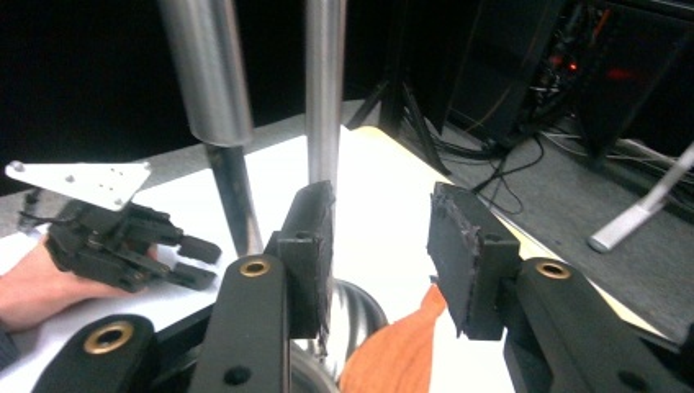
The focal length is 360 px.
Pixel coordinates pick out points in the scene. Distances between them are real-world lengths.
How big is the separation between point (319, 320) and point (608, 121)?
1.797 meters

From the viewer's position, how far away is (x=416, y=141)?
66.39 inches

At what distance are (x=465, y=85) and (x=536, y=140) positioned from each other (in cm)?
51.7

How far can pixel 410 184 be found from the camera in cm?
52.5

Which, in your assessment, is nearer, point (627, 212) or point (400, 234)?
point (400, 234)

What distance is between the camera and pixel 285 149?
572mm

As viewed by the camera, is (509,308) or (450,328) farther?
(450,328)

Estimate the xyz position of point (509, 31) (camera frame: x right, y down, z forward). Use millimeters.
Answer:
(624, -626, 1351)

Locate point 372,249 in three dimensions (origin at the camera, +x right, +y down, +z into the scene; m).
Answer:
(0.031, 0.065, 0.431)

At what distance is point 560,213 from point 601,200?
0.235m

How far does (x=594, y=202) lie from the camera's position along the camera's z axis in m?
1.473

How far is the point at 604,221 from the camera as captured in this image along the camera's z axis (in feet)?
4.560

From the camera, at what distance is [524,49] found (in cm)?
133.1

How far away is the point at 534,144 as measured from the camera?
5.839 ft

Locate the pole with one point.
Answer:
[324, 90]

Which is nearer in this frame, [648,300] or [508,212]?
[648,300]

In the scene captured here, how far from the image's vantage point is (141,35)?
1.063m

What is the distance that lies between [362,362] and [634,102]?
1.520m
